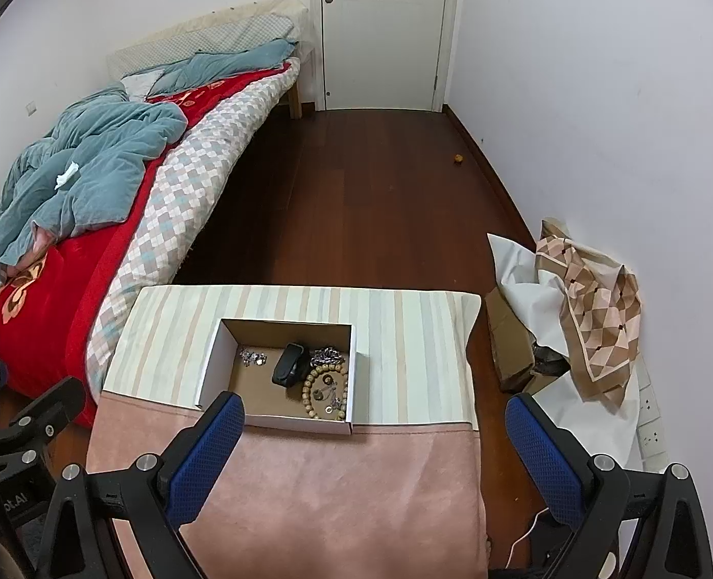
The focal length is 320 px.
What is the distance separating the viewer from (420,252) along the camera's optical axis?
1.16m

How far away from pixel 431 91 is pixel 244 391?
7.570 ft

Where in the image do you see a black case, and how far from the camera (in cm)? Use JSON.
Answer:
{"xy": [287, 364], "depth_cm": 36.0}

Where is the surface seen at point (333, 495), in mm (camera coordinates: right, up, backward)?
(-30, -238, -310)

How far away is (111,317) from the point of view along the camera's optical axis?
432mm

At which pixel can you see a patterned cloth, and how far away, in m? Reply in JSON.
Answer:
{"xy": [591, 305], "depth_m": 0.617}

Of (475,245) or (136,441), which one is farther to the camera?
(475,245)

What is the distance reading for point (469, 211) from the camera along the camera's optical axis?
1.32 meters

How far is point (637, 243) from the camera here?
535 mm

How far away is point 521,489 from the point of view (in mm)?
628

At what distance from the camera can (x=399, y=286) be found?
1.06 m

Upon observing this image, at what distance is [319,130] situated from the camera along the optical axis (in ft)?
5.98

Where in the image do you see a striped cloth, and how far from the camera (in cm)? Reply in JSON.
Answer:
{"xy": [407, 346], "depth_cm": 43.0}

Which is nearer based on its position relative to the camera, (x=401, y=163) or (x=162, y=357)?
(x=162, y=357)

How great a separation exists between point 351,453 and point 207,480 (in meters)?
0.30

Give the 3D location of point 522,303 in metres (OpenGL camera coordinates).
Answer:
(0.426, -0.031, -0.729)

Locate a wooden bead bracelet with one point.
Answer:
(309, 392)

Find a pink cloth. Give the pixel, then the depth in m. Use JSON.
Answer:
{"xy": [300, 494], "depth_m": 0.310}

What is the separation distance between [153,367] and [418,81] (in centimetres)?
229.2

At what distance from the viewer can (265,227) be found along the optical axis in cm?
125.0

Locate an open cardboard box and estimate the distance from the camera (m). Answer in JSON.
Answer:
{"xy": [213, 361], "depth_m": 0.354}

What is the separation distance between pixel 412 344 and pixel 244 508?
0.32 m
